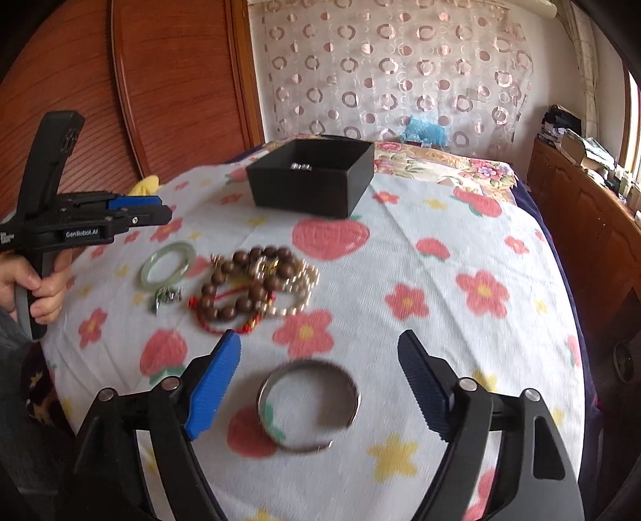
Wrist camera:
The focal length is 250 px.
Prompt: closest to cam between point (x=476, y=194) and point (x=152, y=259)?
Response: Comparing point (x=476, y=194) and point (x=152, y=259), the smaller distance from the camera belongs to point (x=152, y=259).

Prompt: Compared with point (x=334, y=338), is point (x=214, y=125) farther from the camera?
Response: Yes.

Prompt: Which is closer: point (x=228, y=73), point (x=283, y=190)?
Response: In the depth comparison of point (x=228, y=73) and point (x=283, y=190), the closer one is point (x=283, y=190).

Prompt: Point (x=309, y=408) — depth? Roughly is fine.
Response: The range from the camera to point (x=309, y=408) is 131 mm.

